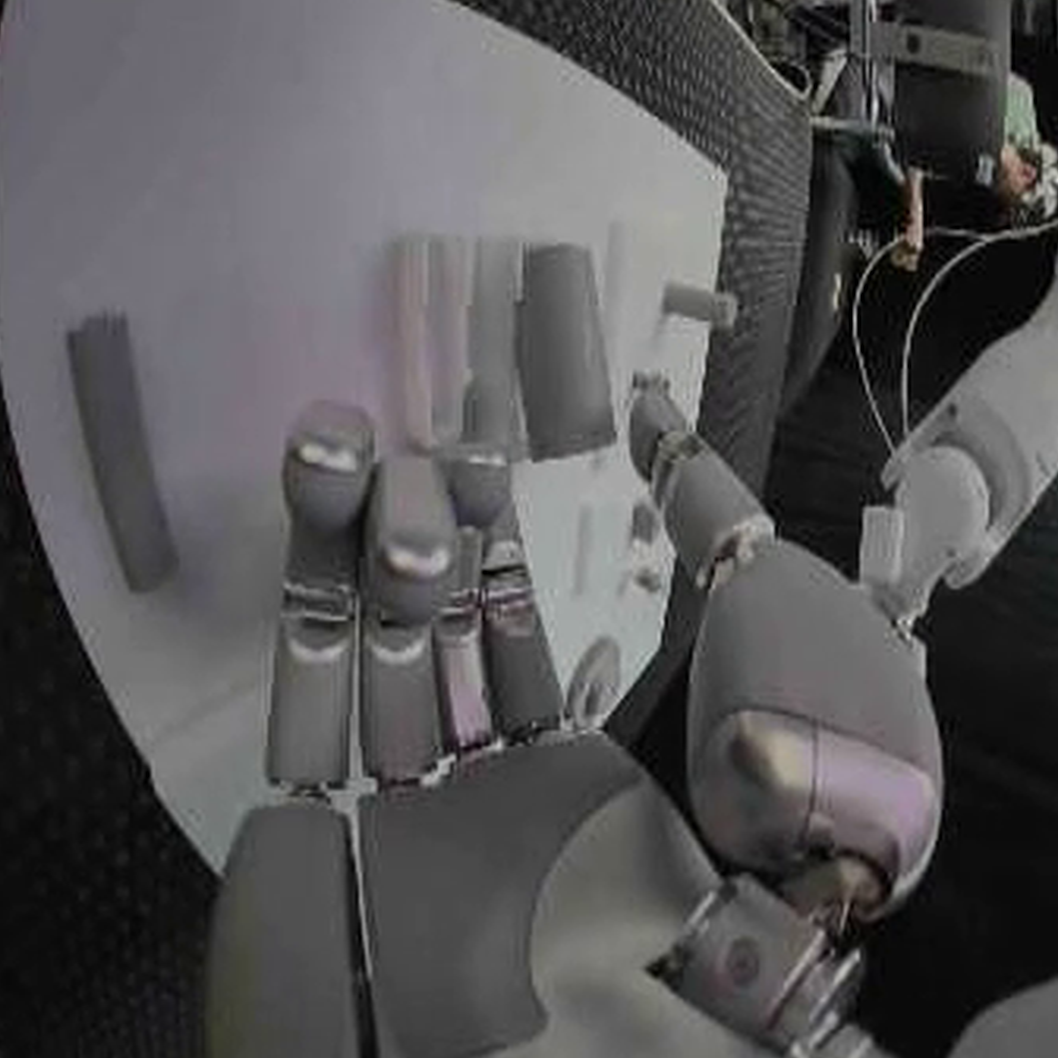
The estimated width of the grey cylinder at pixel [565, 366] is 3.1 centimeters.
